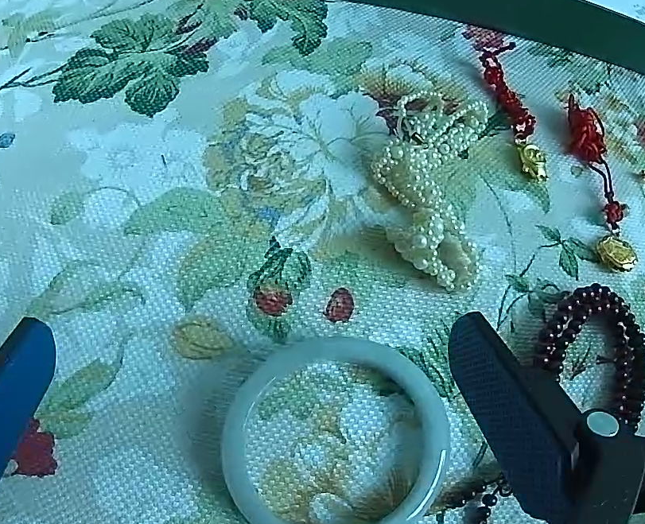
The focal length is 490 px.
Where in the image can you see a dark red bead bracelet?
(597, 355)

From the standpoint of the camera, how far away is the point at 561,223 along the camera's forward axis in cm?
19.1

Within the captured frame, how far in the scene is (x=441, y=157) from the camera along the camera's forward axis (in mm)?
193

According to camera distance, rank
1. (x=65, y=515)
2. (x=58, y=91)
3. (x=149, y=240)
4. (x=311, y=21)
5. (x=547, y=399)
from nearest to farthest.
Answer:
(x=547, y=399)
(x=65, y=515)
(x=149, y=240)
(x=58, y=91)
(x=311, y=21)

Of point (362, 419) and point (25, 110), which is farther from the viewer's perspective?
point (25, 110)

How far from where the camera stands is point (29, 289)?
15.4cm

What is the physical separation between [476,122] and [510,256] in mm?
60

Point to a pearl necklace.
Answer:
(429,196)

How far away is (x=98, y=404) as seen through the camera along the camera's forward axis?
14.3 cm

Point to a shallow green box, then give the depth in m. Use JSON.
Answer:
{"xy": [524, 4], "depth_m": 0.217}

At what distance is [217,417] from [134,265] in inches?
2.40

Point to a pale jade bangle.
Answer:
(239, 436)

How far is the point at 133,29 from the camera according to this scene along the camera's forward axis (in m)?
0.210

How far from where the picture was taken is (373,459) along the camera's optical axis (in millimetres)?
147

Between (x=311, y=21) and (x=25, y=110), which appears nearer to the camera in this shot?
(x=25, y=110)

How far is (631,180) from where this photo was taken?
20.6 cm

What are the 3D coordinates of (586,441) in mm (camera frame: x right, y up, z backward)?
(47, -33, -73)

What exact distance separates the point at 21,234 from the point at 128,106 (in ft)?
0.237

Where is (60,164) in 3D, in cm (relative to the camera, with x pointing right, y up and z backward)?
(-10.7, 3.8, -17.6)

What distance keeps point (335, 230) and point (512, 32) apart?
164 mm

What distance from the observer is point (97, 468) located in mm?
134
